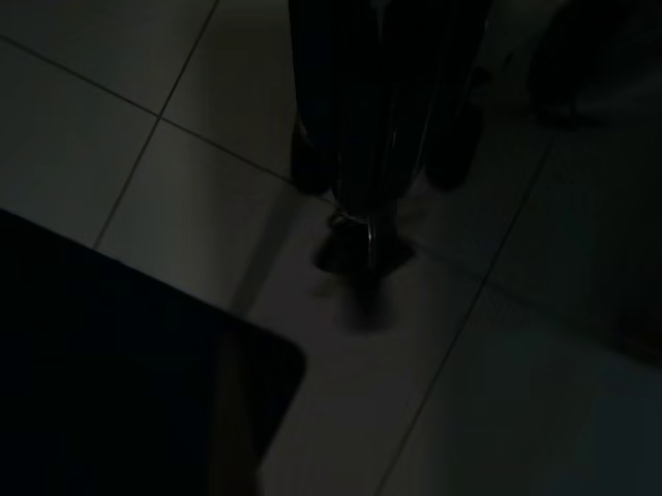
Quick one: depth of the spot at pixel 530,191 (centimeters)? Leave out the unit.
64.9
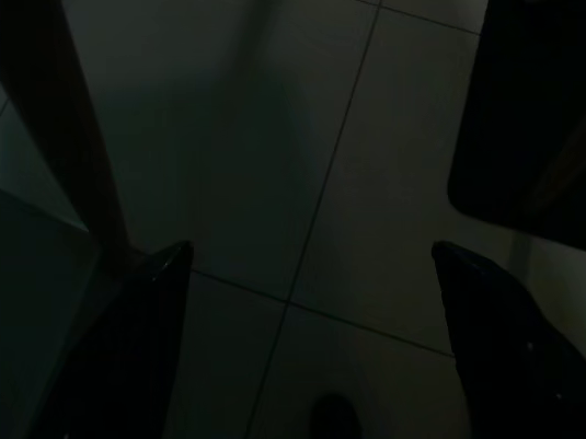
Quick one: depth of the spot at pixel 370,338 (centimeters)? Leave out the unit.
67.0
